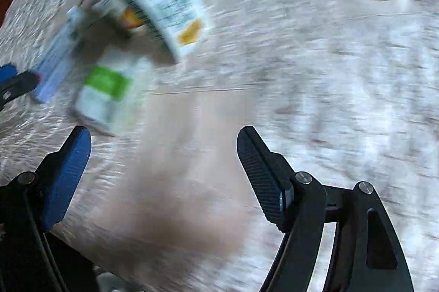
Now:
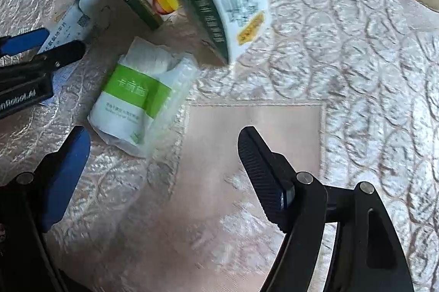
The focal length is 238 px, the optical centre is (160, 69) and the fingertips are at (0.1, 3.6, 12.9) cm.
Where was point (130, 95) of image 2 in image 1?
[103, 87]
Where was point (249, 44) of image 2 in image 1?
[194, 44]
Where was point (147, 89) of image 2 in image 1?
[115, 82]
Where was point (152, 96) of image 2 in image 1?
[118, 87]
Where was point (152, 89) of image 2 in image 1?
[118, 82]
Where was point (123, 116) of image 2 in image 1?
[98, 103]
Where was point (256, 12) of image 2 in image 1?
[191, 18]
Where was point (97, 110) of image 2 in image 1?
[81, 99]
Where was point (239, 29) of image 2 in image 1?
[176, 32]
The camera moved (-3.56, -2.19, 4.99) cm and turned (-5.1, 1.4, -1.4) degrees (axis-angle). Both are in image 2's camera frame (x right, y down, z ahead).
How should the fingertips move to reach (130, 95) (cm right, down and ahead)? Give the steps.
Match in image 1: (103, 87)
Lens distortion: small
With the camera's turn undone = (103, 87) rotated by (5.1, -1.4, 1.4) degrees = (97, 64)
Shift in x = 97 - 130 = -33 px
Pixels from centre = 97 - 160 = -63 px
Depth = (focal length * move right - pixels from centre * move ahead) / shift = (238 * (-3.56) - (-63) * 4.99) / (-33) = (-847.28 - (-314.37)) / (-33) = -532.91 / (-33) = 16.1 cm
Right of the camera = (x - centre x) * depth / focal length = (130 - 160) * 16.1 / 238 = -2.0 cm
Down from the camera = (y - centre y) * depth / focal length = (95 - 69) * 16.1 / 238 = 1.8 cm
From the fingertips = (right, down, depth) - fingertips = (-2.0, 1.8, 16.1) - (0.1, 3.6, 12.9) = (-2.1, -1.8, 3.2) cm
Between the fingers? no
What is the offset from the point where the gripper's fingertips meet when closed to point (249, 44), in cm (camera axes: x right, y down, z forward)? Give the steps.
Match in image 1: (194, 44)
Lens distortion: small
With the camera's turn undone = (194, 44) rotated by (5.1, -1.4, 1.4) degrees = (189, 23)
Shift in x = 189 - 249 = -60 px
Pixels from centre = 189 - 160 = 29 px
Depth = (focal length * move right - pixels from centre * move ahead) / shift = (238 * (-3.56) - 29 * 4.99) / (-60) = (-847.28 - 144.71) / (-60) = -991.99 / (-60) = 16.5 cm
Right of the camera ~ 6.5 cm
Down from the camera ~ -1.9 cm
From the fingertips = (right, down, depth) - fingertips = (6.5, -1.9, 16.5) - (0.1, 3.6, 12.9) = (6.4, -5.5, 3.6) cm
Between the fingers? no
